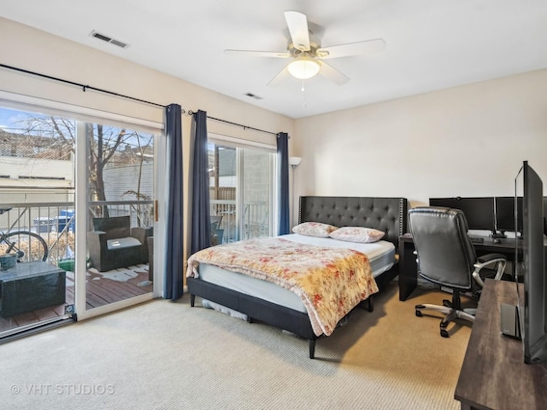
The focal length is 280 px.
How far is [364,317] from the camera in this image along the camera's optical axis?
280 cm

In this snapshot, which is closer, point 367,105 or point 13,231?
point 13,231

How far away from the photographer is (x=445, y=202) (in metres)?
3.36

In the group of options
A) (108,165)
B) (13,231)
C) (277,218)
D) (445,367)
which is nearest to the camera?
(445,367)

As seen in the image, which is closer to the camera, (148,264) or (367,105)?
(148,264)

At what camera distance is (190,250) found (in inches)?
139

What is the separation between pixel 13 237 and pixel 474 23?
4.29m

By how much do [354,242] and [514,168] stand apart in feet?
6.58

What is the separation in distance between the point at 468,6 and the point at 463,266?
2041 mm

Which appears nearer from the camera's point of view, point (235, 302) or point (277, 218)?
point (235, 302)

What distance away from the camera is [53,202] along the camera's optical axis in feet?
9.04

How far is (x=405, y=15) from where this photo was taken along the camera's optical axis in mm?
2148

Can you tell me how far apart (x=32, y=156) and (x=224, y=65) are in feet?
6.55

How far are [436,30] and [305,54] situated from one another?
112 centimetres

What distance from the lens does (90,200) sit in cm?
293

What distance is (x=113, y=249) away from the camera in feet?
10.5

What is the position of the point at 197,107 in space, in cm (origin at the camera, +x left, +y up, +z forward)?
(96, 124, 365)

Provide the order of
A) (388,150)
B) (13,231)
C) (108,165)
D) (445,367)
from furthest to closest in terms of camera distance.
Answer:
(388,150)
(108,165)
(13,231)
(445,367)

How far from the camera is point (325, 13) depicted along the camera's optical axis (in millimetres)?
2137

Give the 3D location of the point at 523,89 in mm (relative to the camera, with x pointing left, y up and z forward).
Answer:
(-2795, 1294, 3049)

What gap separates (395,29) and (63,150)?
319 cm

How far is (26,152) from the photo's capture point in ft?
8.55

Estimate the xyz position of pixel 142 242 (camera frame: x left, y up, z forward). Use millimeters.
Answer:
(1532, -441, 3402)
